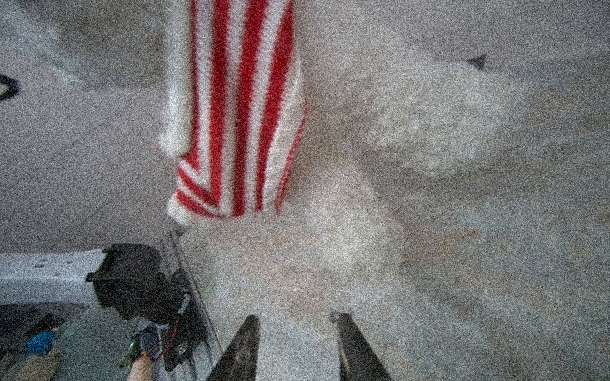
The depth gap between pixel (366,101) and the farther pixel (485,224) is 13.7 centimeters.
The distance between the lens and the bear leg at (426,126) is 12.4 centimeters.
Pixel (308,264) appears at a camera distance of 34.4 centimeters.
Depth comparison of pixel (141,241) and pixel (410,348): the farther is pixel (141,241).
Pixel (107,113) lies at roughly 51.3 centimeters from the camera.
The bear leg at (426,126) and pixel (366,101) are 3.7 centimeters apart.
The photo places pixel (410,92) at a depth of 12.0 centimeters.
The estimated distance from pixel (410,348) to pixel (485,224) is 16.9 centimeters.
